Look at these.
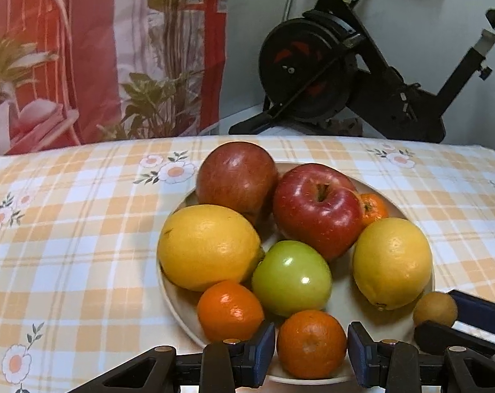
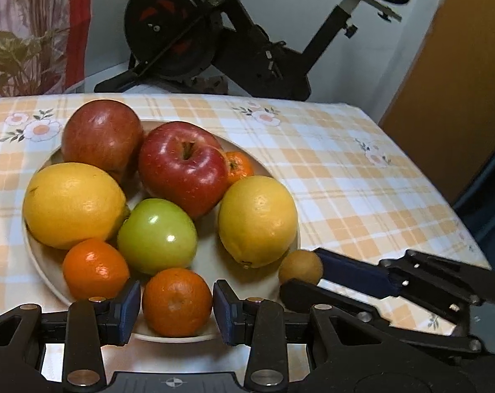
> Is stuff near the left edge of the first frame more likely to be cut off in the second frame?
yes
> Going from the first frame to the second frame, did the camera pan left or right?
right
